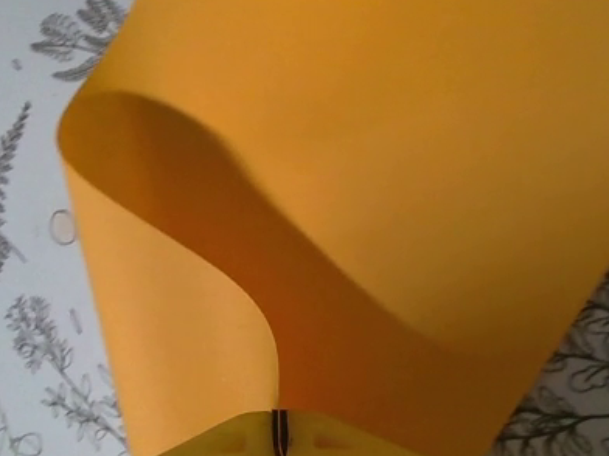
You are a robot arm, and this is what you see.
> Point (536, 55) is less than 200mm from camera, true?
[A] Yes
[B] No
A
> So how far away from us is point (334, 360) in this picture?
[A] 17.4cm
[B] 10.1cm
B
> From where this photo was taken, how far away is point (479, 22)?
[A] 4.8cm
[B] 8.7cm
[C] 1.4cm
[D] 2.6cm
B
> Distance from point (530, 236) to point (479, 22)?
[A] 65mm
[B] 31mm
B
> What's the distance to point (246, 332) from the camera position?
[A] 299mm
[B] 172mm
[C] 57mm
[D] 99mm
D
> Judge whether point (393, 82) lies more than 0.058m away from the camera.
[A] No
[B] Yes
B
